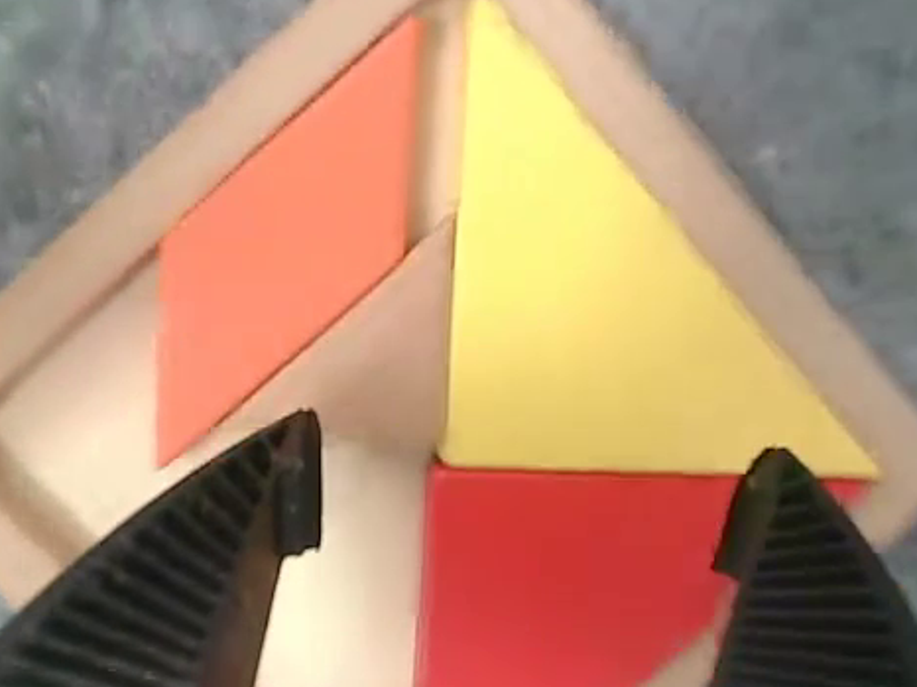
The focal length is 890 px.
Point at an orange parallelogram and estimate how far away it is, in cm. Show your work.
Position in the image: (280, 264)
Endpoints: (228, 176), (348, 307)
Size in pixels = sqrt((348 - 228)^2 + (307 - 176)^2) = 178 px
Real size: about 2.7 cm
Distance = focal length * real size / size in pixels = 890 * 2.7 / 178 = 13.5 cm
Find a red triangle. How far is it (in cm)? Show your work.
Position in the image: (565, 619)
Endpoints: (420, 618), (706, 628)
Size in pixels = sqrt((706 - 420)^2 + (628 - 618)^2) = 286 px
Real size: about 4.5 cm
Distance = focal length * real size / size in pixels = 890 * 4.5 / 286 = 14.0 cm
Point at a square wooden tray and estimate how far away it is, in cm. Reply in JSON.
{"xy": [95, 304], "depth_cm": 13.7}
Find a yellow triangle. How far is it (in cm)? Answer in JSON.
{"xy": [585, 304], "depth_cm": 13.5}
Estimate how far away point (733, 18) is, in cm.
13.8
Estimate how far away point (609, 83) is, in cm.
13.4
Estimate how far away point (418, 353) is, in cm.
13.9
